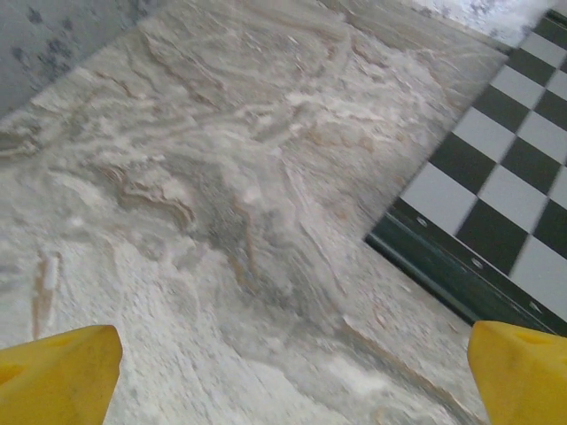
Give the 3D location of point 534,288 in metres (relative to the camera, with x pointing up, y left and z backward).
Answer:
(-0.044, -0.146, -0.203)

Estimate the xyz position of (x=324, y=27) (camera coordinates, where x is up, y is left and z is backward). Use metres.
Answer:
(0.193, -0.038, -0.358)

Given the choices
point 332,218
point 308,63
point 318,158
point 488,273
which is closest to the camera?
point 488,273

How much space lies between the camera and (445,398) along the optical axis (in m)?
0.205

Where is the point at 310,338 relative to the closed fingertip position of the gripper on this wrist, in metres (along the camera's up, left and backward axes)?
(-0.041, -0.012, -0.116)

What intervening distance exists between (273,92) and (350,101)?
0.228 feet

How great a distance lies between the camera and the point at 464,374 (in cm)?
21.3

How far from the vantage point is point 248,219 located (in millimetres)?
240

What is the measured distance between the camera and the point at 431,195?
0.224m

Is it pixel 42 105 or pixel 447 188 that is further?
pixel 42 105

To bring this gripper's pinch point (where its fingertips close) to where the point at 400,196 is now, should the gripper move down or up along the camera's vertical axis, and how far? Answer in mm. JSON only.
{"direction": "up", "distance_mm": 46}

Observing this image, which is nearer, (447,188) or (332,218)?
(447,188)

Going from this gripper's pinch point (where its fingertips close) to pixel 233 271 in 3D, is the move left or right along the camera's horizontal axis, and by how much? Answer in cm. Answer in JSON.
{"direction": "left", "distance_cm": 3.6}

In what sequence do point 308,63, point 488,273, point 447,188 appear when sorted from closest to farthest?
point 488,273, point 447,188, point 308,63

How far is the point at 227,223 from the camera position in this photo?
235 mm

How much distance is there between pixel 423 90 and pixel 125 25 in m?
0.315

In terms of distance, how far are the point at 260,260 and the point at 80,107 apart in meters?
0.182

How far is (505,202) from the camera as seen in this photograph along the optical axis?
0.758ft

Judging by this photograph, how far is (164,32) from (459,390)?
0.365 m

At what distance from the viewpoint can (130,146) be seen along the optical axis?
0.826 feet

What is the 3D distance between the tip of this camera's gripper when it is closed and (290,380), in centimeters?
12.0

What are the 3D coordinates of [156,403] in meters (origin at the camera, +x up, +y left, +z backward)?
(-0.100, 0.069, -0.180)

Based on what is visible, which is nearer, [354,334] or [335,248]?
[354,334]

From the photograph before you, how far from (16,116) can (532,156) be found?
38.1 cm

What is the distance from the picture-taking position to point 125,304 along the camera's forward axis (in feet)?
0.659

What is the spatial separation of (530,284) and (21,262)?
0.985 ft

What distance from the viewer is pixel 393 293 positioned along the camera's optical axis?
0.231 m
